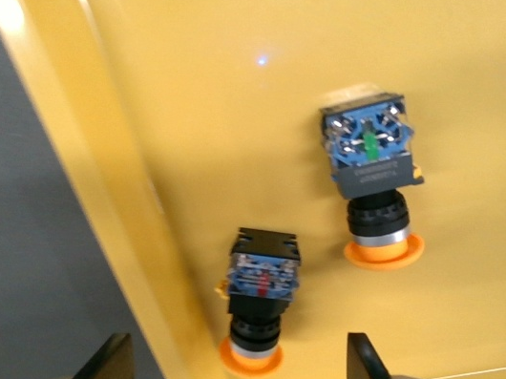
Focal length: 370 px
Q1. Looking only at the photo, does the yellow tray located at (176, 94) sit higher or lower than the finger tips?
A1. higher

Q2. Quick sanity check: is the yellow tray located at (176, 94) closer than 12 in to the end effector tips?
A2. yep

